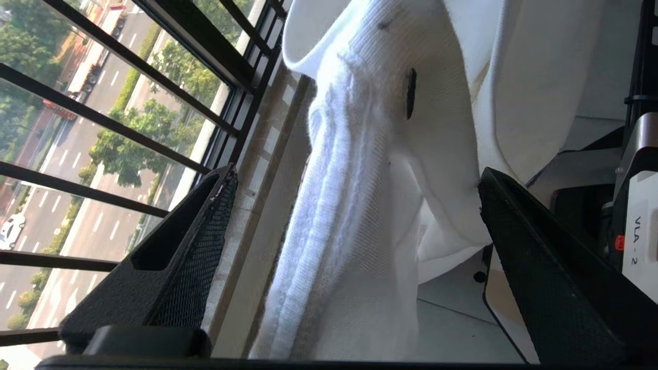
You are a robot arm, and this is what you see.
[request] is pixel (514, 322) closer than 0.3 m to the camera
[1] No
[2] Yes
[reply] 1
